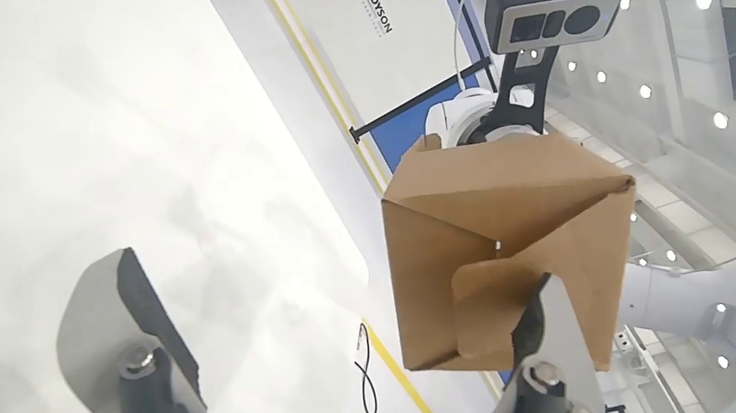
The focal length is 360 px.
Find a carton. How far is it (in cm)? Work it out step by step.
Pixel: (477, 220)
Opposite edges: (387, 252), (628, 251)
Size in pixels = √((628 − 387)² + (252 − 251)²) = 241 px
Actual size ≈ 8.2 cm
Distance = focal length × actual size ÷ size in pixels = 360 × 8.2 ÷ 241 = 12.2 cm
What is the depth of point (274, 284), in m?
0.45
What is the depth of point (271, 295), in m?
0.43
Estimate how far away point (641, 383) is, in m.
4.60
